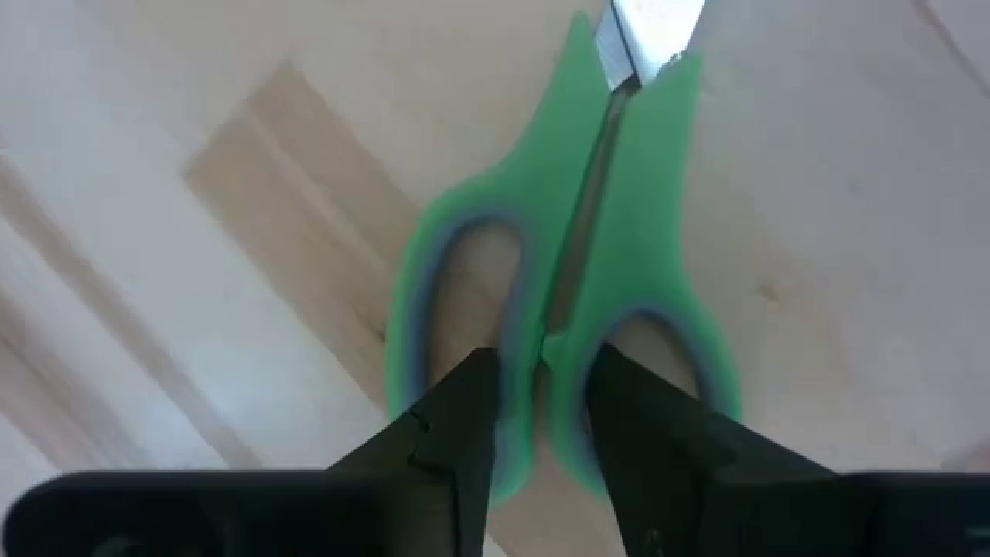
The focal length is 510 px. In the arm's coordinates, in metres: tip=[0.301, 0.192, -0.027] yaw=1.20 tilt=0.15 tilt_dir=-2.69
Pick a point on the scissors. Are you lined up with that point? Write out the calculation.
Scissors: at (523, 194)
Spot straight below the gripper: (544, 368)
Offset right in the picture ≈ -0.004 m
Offset up in the picture ≈ 0.039 m
Picture right, in the arm's axes = (cos(yaw), sin(yaw)) = (cos(1.20), sin(1.20)) = (0.362, 0.932)
Picture up, in the arm's axes = (-sin(yaw), cos(yaw)) = (-0.932, 0.362)
Move = offset right × picture right + offset up × picture up = -0.004 × (0.362, 0.932) + 0.039 × (-0.932, 0.362) = (-0.038, 0.010) m
Goal = tip + move = (0.301, 0.192) + (-0.038, 0.010) = (0.263, 0.202) m
Length of the move = √((-0.038)² + 0.010²) = 0.039 m
Lined up (within 0.02 m)? 0.039 ≥ 0.02, so no
